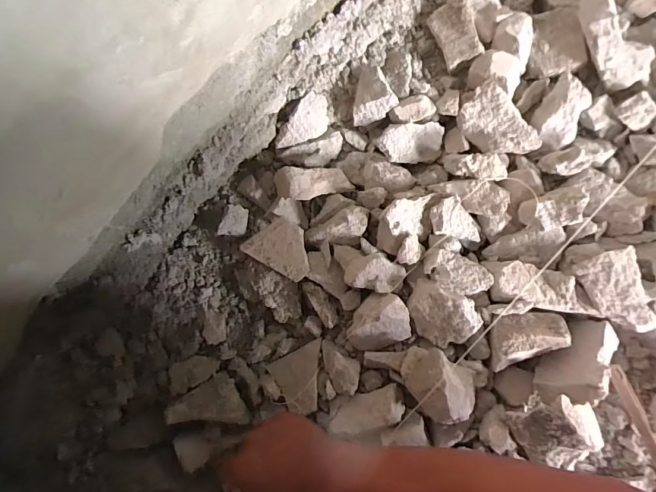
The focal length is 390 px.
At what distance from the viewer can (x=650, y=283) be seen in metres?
0.432

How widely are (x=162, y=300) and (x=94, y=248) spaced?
5.68 inches

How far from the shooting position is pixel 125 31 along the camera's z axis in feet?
0.781

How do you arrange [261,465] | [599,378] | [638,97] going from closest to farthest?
[261,465], [599,378], [638,97]

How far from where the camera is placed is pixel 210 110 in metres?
0.362

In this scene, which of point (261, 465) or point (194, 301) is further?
point (194, 301)

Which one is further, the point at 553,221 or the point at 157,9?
the point at 553,221

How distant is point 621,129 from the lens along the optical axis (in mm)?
470

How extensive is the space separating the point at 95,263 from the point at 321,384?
0.939 feet

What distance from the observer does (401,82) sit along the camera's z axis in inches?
18.64

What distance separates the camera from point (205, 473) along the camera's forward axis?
0.498m

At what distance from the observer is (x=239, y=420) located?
18.29 inches

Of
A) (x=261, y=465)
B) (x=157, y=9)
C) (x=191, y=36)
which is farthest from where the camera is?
(x=261, y=465)

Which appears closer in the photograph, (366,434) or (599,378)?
(599,378)

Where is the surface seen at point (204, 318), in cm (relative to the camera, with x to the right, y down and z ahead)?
(-16.0, 9.5, 51.2)

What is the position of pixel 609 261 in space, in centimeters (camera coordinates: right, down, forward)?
(29.7, 1.7, 41.5)

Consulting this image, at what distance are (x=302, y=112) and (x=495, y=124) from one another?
0.228 metres

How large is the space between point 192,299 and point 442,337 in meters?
0.315

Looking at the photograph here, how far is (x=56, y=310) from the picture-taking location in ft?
1.257

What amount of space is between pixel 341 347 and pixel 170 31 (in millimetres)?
371

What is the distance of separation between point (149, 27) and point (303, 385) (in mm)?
392

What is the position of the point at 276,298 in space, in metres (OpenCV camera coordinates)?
(-0.066, 0.066, 0.498)

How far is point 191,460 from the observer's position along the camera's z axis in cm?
45.8
